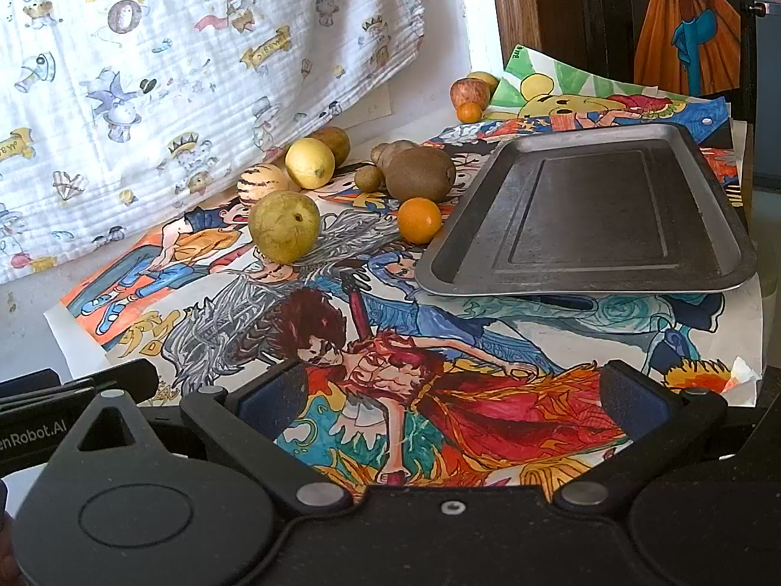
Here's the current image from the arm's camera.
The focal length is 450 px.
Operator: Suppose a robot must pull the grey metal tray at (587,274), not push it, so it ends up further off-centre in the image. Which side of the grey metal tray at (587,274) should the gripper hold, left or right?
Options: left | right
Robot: right
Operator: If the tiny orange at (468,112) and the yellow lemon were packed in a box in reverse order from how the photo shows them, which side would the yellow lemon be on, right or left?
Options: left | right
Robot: right
